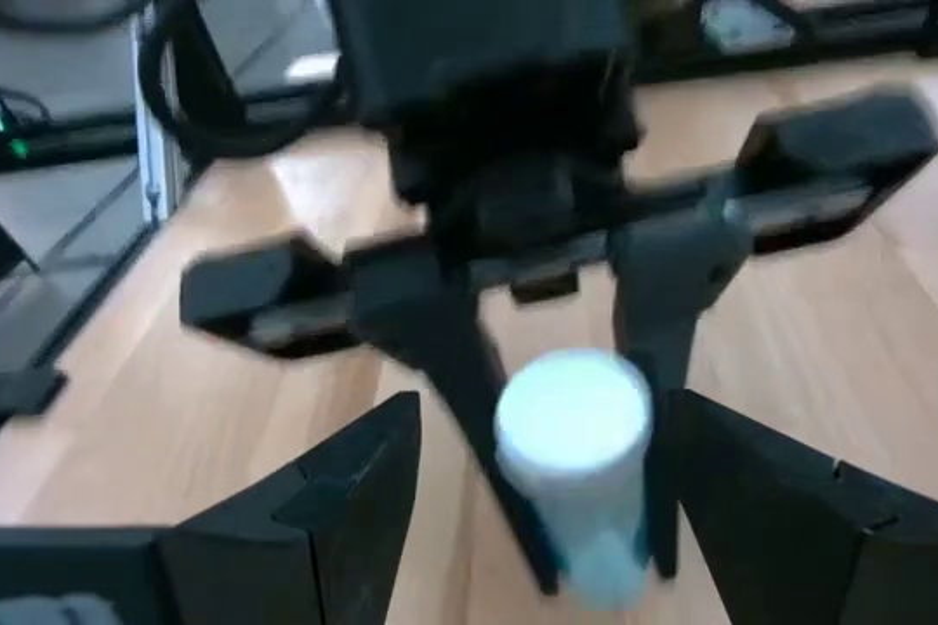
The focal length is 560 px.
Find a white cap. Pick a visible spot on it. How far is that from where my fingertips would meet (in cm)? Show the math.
Where the fingertips would meet: at (541, 412), depth ≈ 10.9 cm
White cap: at (575, 400), depth ≈ 10.4 cm
Forward = object depth − fingertip depth = 10.4 − 10.9 = -0.5 cm
Right of the fingertips ≈ 0.6 cm
Down from the fingertips ≈ -0.3 cm
Straight-line distance = √(forward² + right² + down²) = √((-0.5)² + 0.6² + (-0.3)²) = 0.8 cm
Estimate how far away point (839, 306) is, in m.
0.24
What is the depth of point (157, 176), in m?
0.40
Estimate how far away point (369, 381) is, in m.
0.25
